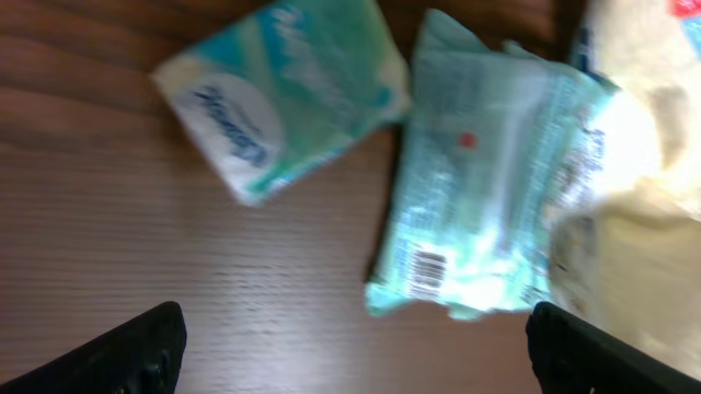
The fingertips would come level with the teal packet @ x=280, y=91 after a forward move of five centimetres.
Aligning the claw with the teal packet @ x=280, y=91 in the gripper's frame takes two centimetres left and five centimetres up.
